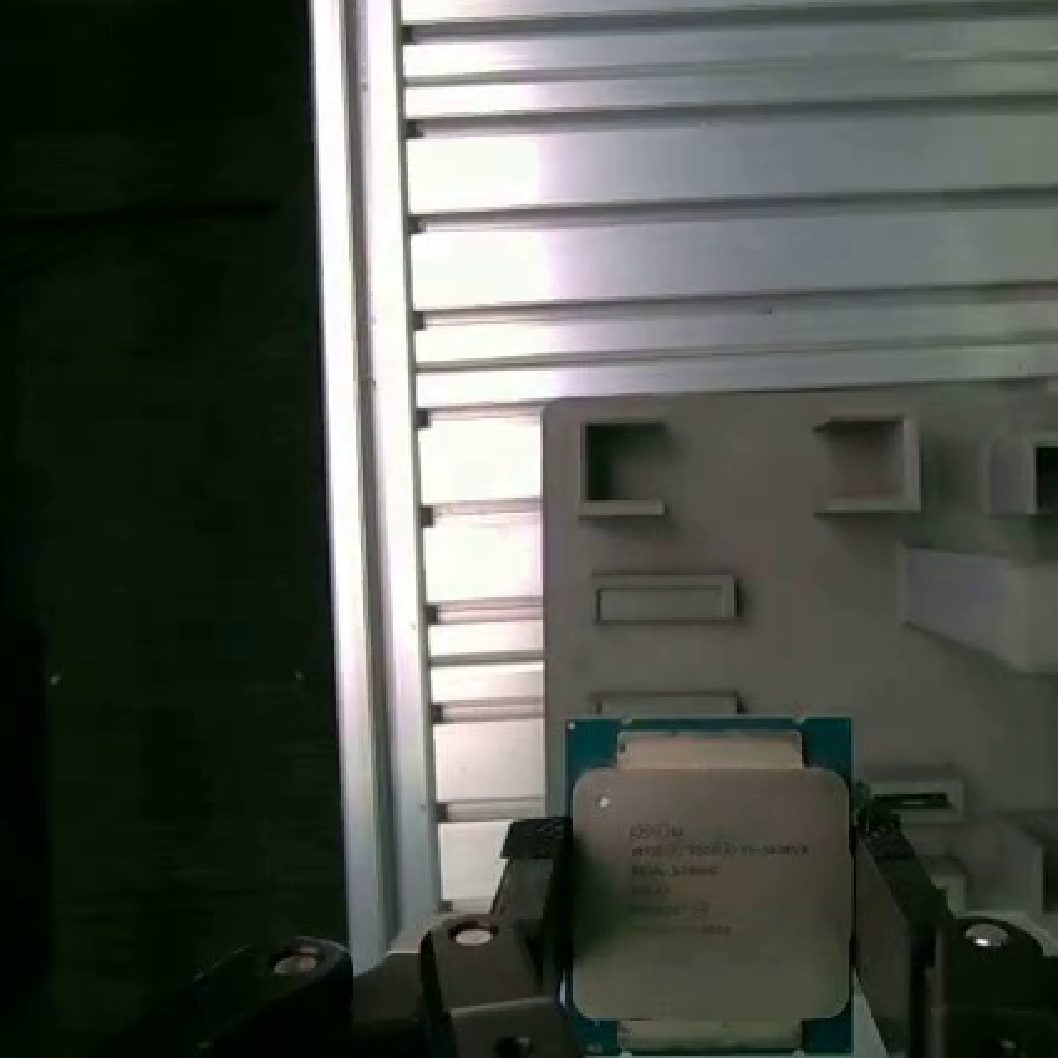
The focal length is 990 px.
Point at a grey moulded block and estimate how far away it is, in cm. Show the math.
Pixel: (1041, 616)
Opposite edges: (1005, 663), (1015, 562)
Span in pixels = sqrt((1015 - 1005)^2 + (663 - 562)^2) = 101 px
Real span: about 2.8 cm
Depth = focal length * real span / span in pixels = 990 * 2.8 / 101 = 27.4 cm
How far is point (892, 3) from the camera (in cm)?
41.1
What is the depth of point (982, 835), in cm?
39.2
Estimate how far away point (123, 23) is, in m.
1.231
